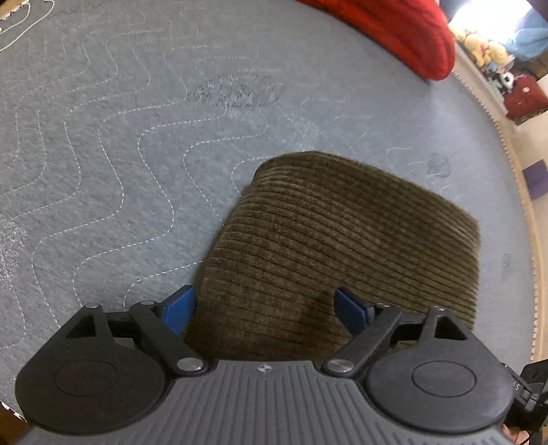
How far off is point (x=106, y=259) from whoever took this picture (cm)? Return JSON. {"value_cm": 16.4}
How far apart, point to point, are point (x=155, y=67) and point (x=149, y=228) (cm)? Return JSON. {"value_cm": 20.8}
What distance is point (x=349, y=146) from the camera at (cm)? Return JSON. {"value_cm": 30.1}
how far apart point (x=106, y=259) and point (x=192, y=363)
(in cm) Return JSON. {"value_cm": 14.4}
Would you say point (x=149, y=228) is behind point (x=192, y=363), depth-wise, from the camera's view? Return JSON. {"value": true}
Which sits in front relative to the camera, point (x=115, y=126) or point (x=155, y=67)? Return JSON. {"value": "point (x=115, y=126)"}
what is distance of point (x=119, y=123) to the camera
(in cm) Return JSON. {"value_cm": 20.2}
